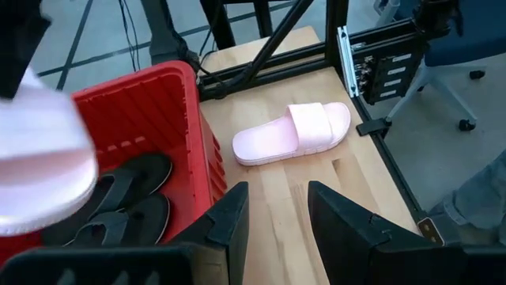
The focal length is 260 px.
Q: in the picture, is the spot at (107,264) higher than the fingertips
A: no
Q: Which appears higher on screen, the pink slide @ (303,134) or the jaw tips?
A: the pink slide @ (303,134)
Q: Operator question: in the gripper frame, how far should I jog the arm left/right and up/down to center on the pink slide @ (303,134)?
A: 3.1 inches right, 3.6 inches down
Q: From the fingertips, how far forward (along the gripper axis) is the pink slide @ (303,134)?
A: about 14.5 inches
